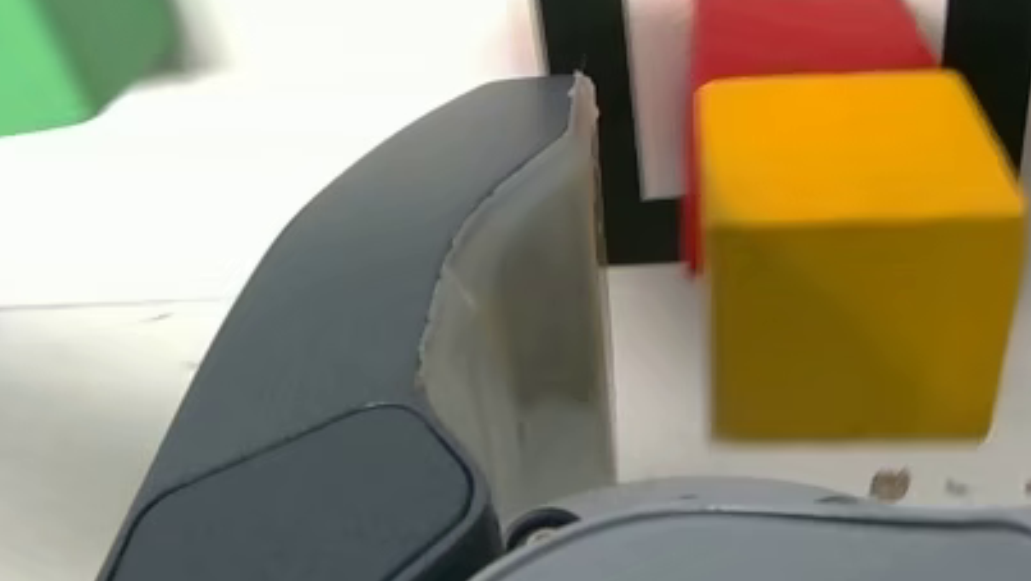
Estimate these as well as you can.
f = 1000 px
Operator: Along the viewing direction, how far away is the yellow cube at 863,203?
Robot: 5.0 inches.
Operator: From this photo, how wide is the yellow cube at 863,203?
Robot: 1.5 inches.
